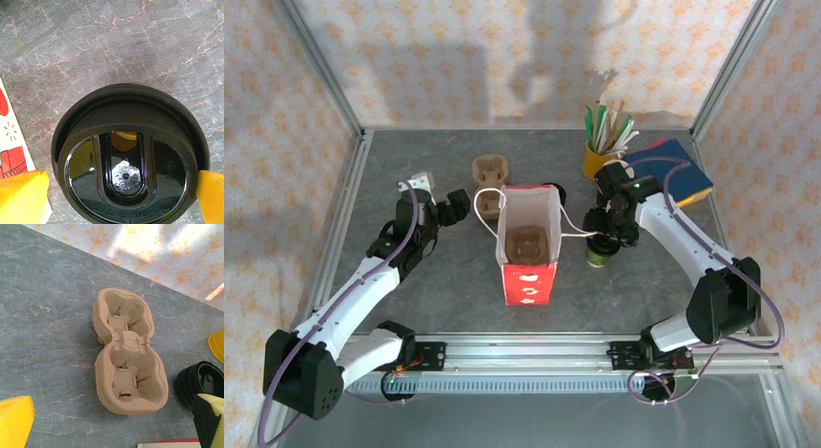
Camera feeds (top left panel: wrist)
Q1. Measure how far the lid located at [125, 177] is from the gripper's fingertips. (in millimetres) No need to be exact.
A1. roughly 6 mm

